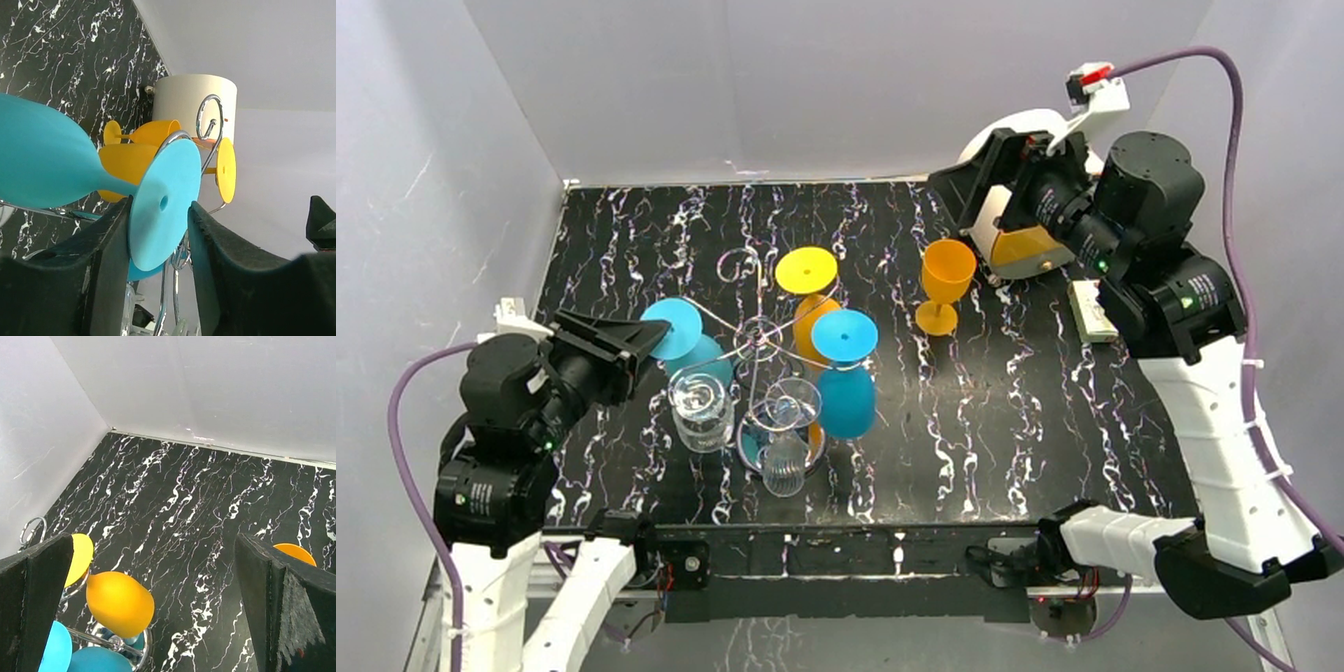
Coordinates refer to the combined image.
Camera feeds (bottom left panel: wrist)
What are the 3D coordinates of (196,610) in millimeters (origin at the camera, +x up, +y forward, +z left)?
(-222, 570, -60)

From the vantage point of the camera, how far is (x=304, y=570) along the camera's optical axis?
9.2 centimetres

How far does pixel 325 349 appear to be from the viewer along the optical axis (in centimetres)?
48.8

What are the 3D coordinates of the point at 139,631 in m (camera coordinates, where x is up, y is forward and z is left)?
(-0.187, 0.402, 0.042)

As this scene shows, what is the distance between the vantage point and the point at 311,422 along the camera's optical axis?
0.62 meters

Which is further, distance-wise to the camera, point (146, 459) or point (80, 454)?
point (80, 454)

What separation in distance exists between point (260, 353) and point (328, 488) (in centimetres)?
33.1

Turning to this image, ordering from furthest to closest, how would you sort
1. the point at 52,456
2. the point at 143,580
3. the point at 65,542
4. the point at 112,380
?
1. the point at 52,456
2. the point at 112,380
3. the point at 143,580
4. the point at 65,542

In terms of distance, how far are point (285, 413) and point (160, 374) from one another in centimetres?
32.9

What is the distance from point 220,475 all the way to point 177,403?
236 millimetres

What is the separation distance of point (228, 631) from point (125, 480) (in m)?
0.52

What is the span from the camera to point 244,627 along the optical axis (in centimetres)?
52.4

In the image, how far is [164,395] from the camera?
77.3 centimetres

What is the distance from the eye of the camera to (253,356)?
56.1cm

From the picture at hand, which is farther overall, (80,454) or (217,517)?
(80,454)

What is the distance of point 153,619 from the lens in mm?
587

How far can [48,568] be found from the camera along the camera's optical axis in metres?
0.12
